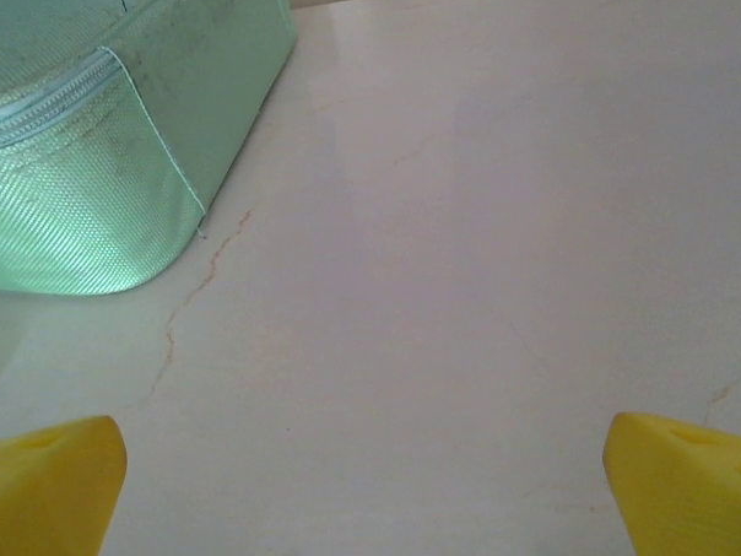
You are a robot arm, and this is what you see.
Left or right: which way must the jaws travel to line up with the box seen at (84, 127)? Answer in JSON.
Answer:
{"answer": "left"}
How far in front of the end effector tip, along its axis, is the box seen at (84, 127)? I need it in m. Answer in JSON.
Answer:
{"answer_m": 0.110}
